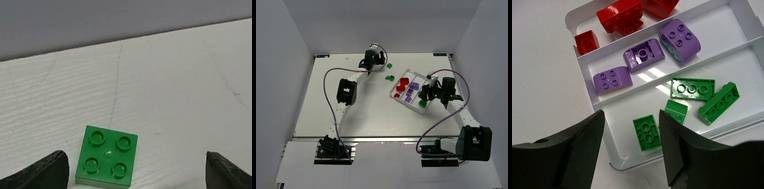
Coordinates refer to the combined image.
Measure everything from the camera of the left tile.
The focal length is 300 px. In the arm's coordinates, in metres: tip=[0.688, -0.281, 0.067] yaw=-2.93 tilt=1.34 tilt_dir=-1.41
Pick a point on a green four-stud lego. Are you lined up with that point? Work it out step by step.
Green four-stud lego: at (107, 158)
Spot straight below the gripper: (127, 172)
Offset right in the picture ≈ -0.012 m
Offset up in the picture ≈ 0.009 m
Picture right, in the arm's axes = (cos(yaw), sin(yaw)) = (cos(-2.93), sin(-2.93)) = (-0.978, -0.210)
Picture up, in the arm's axes = (-sin(yaw), cos(yaw)) = (0.210, -0.978)
Move = offset right · picture right + offset up · picture up = -0.012 · (-0.978, -0.210) + 0.009 · (0.210, -0.978) = (0.014, -0.006) m
Goal = tip + move = (0.688, -0.281) + (0.014, -0.006) = (0.702, -0.287) m
Length of the move = √(0.014² + (-0.006)²) = 0.015 m
Lined up (within 0.02 m)? 0.015 < 0.02, so yes
